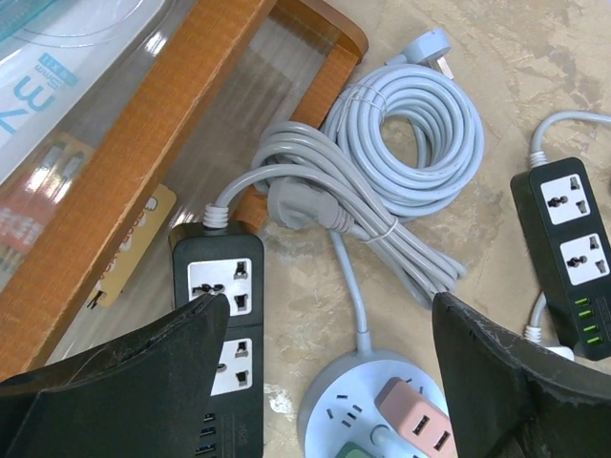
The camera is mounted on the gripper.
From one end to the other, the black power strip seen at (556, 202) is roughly 157 millimetres.
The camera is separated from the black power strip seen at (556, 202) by 320 millimetres.
